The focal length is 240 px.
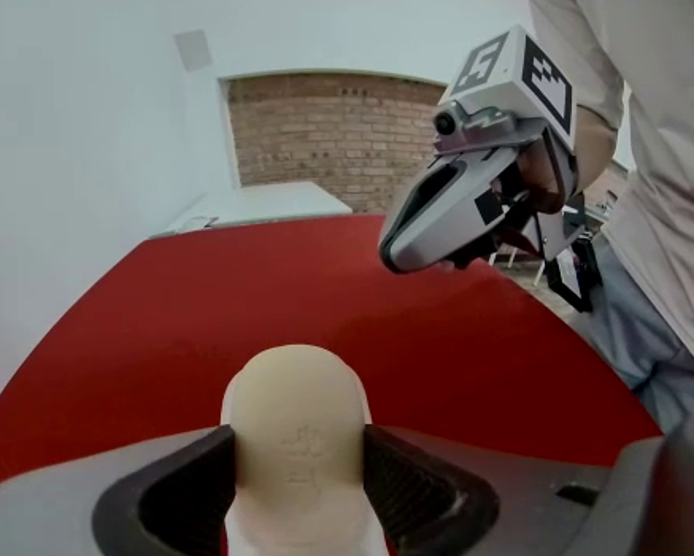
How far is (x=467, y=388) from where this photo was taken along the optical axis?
0.204m

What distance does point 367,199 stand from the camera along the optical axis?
189.7cm

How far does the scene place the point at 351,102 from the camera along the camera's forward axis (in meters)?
1.532

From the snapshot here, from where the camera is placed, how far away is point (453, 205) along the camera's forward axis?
0.134 metres

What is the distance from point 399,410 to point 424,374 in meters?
0.050

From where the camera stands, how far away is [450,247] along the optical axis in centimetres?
14.4

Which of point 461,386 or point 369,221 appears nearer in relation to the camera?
point 461,386

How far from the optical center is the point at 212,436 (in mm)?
65

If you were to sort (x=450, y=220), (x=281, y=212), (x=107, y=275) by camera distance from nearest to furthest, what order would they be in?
(x=450, y=220), (x=107, y=275), (x=281, y=212)

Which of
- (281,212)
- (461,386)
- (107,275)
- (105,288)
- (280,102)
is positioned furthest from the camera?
(280,102)

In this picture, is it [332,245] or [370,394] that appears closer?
[370,394]

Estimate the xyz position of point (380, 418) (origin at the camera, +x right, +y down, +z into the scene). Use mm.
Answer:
(30, 110, 173)

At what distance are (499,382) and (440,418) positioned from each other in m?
0.082

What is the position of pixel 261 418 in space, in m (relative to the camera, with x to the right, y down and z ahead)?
(-0.030, 0.051, 0.074)

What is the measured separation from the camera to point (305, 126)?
4.963 ft

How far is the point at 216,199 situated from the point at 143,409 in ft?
3.710

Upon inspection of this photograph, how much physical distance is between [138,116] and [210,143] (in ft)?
2.333

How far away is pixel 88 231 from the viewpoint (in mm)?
324

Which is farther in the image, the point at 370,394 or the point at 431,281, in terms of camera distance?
the point at 431,281

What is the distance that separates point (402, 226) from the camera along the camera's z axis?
159 millimetres

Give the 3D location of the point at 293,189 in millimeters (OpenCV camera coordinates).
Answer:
(-264, -460, 1196)

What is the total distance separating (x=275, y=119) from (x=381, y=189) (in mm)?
927

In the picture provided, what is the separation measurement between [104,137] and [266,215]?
51.0 cm
